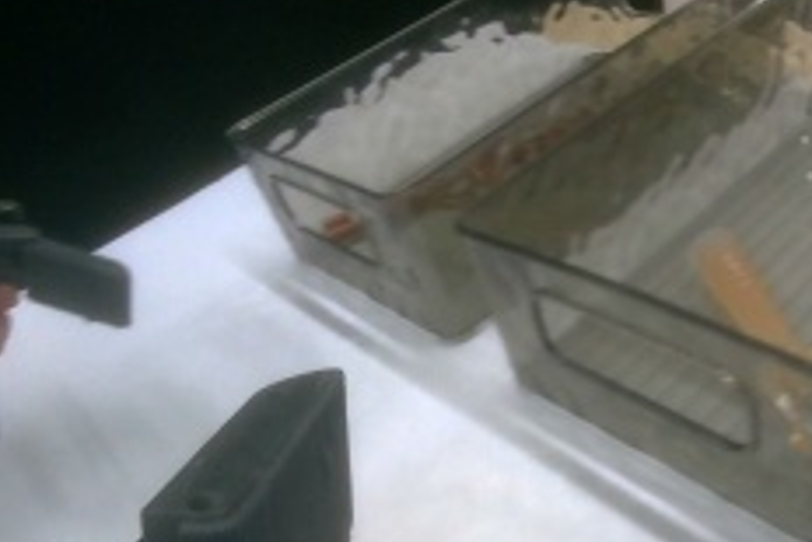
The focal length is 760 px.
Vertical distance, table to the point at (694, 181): 0.7 in
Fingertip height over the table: 5.0 in
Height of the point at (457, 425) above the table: 0.0 in
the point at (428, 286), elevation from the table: 1.2 in
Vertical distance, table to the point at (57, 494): 0.0 in
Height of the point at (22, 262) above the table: 3.8 in
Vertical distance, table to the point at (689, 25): 2.6 in
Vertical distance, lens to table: 8.2 in
